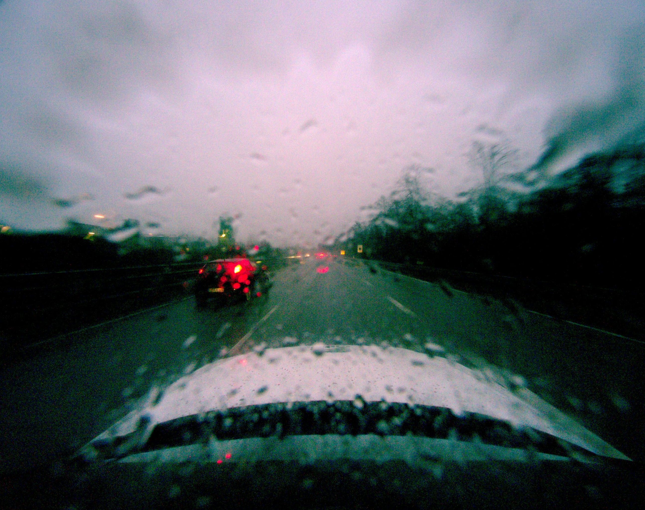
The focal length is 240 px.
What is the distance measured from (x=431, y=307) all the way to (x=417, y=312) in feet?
3.09

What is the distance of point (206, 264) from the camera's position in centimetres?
628

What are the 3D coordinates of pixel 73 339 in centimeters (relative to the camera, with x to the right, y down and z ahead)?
(-447, 148, 425)

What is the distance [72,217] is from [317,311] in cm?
2958

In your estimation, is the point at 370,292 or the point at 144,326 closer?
the point at 144,326

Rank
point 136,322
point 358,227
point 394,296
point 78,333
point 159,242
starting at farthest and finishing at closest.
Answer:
point 358,227 > point 159,242 > point 394,296 > point 136,322 > point 78,333

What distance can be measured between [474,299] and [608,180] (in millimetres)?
38940

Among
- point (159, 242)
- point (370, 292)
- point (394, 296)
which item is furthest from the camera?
point (159, 242)

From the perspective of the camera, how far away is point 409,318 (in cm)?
578

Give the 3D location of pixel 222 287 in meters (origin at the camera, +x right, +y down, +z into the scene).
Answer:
(-2.71, 0.86, 6.26)

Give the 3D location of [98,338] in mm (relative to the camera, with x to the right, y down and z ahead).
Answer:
(-4236, 1548, 4469)

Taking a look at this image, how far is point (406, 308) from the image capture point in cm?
675

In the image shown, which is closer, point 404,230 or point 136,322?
point 136,322

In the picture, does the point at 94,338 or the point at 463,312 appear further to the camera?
the point at 463,312

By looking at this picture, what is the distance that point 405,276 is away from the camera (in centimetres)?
1745

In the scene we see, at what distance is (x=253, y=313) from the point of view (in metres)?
6.28

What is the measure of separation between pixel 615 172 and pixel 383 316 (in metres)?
43.4

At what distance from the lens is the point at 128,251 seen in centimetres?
2504

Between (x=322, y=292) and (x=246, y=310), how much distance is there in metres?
3.86

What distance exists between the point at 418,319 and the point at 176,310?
600cm

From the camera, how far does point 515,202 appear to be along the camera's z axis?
20019 mm

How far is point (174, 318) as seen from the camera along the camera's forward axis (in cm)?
582

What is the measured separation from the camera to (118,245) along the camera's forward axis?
23982 mm
